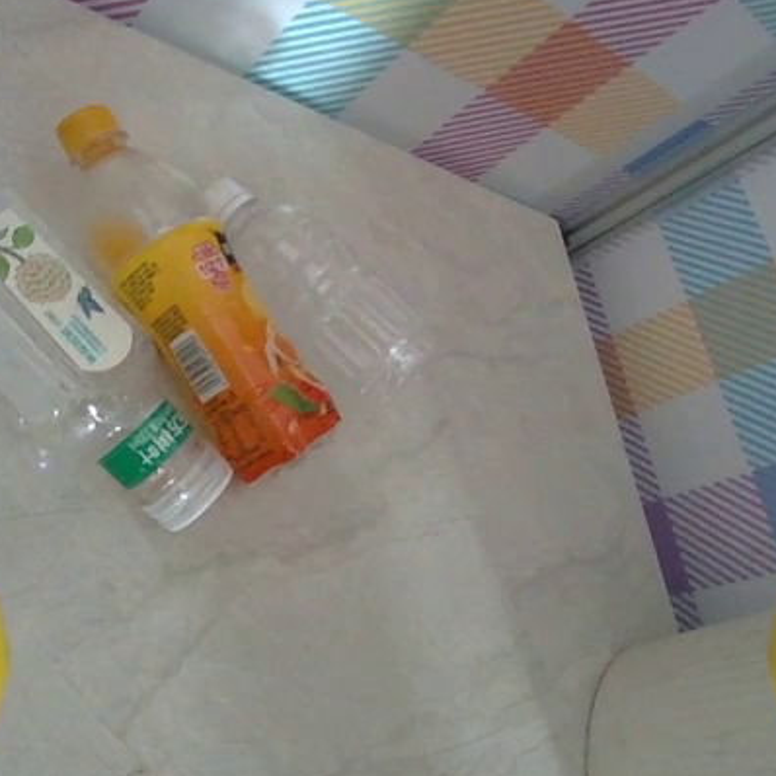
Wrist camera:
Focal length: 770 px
<question>Which side of the photo is the orange bottle at (147, 227) on, left or right?
A) left B) right</question>
<answer>A</answer>
<question>After rotating the image 180 degrees, would the orange bottle at (147, 227) be shown lower than the bright green label at (143, 451)?
A) yes B) no</question>
<answer>A</answer>
<question>In a list sorted by increasing x-coordinate, would an object exactly at the image centre come before or after the barcode at (203, 373)?
A) before B) after</question>
<answer>B</answer>
<question>If this photo were flipped top-to-bottom, on which side would the barcode at (203, 373) appear, left or right?
A) left B) right</question>
<answer>A</answer>
<question>Scanning the photo from top to bottom, do you reach the orange bottle at (147, 227) after the bright green label at (143, 451)?
A) yes B) no</question>
<answer>B</answer>
